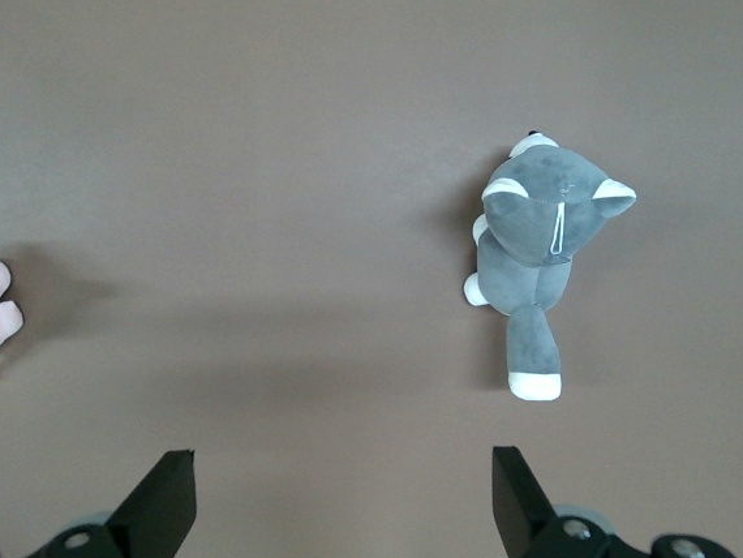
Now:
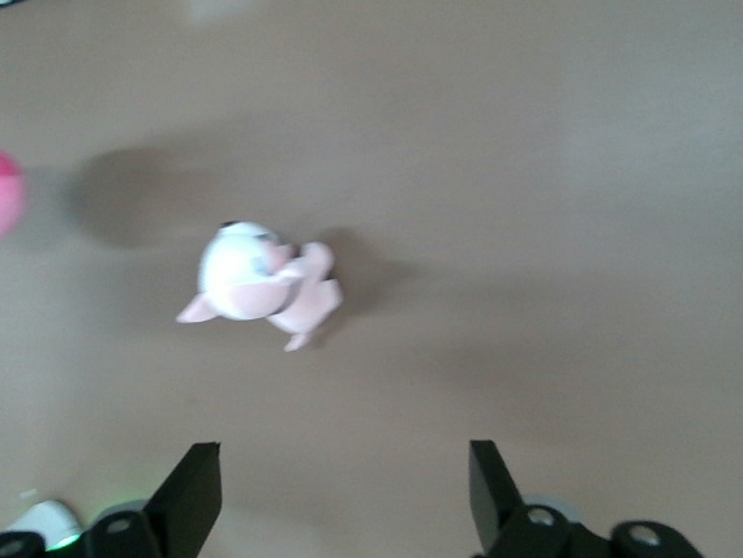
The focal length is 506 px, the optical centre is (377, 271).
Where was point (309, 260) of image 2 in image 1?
out of view
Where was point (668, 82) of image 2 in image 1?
[339, 127]
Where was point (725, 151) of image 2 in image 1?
[382, 189]
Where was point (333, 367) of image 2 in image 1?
[15, 399]
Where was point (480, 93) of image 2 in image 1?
[177, 115]
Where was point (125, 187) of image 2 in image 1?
out of view
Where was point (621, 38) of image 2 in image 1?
[301, 83]
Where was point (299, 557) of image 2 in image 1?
out of view
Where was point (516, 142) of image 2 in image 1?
[212, 167]
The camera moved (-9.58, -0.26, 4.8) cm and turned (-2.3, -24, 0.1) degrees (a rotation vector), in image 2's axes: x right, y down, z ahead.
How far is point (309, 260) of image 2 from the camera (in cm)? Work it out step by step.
In image 1: out of view, so can't triangulate
Estimated depth: about 65.5 cm
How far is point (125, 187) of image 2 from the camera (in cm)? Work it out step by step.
In image 1: out of view, so can't triangulate
Estimated depth: about 82.6 cm
